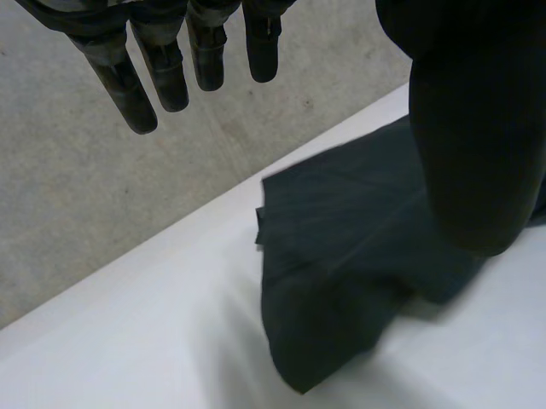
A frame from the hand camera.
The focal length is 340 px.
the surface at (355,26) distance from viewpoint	76 cm
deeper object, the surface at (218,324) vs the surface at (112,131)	the surface at (112,131)
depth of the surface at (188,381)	34 cm
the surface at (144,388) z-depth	36 cm
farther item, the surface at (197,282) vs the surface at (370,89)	the surface at (370,89)
